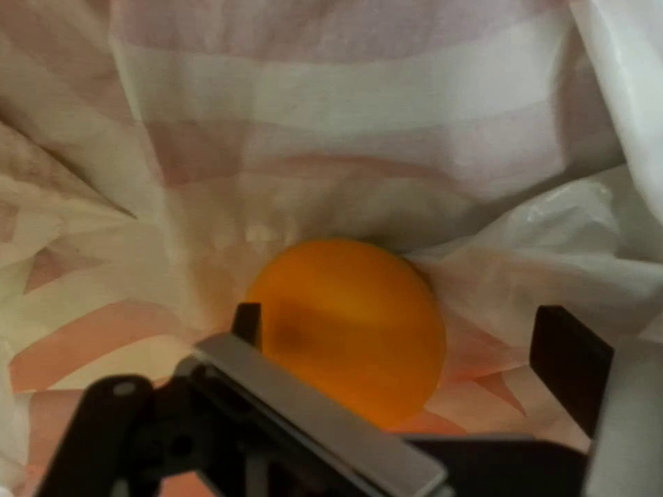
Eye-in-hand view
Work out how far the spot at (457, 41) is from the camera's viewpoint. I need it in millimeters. 142 millimeters
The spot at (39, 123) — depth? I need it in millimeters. 176 millimeters
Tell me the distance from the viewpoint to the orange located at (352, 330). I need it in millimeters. 159 millimeters
